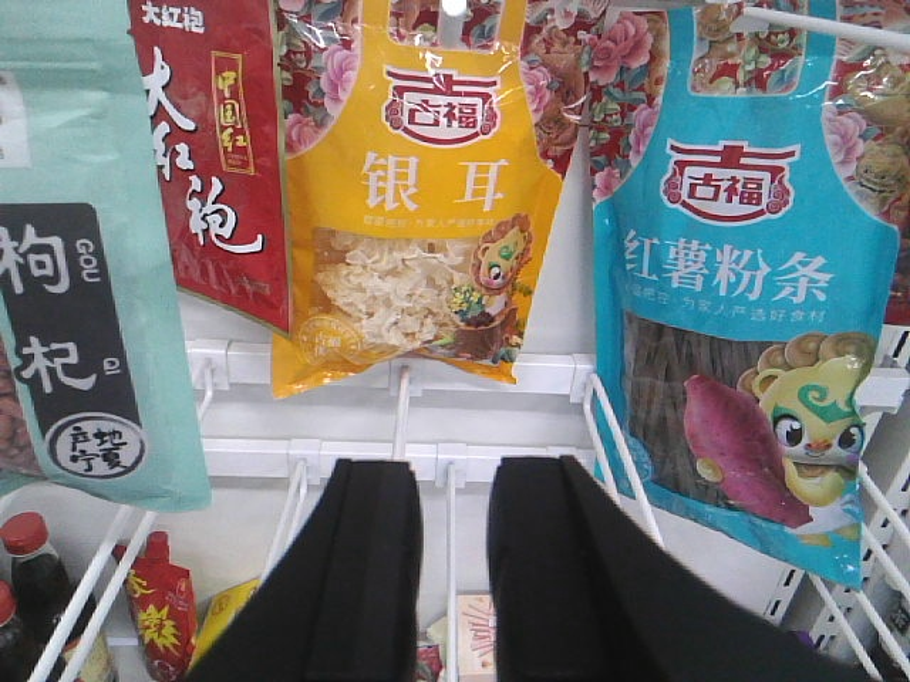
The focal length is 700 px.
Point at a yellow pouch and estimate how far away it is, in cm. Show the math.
Position in the image: (424, 198)
Edge pixels: (289, 190), (553, 211)
Size in pixels = √((553 − 289)² + (211 − 190)²) = 265 px
Actual size ≈ 16.8 cm
Depth = focal length × actual size / size in pixels = 700 × 16.8 / 265 = 44.4 cm
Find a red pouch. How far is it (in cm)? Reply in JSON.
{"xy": [159, 586], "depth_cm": 63.2}
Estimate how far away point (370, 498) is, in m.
0.102
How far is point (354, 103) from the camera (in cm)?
38.3
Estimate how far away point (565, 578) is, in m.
0.088
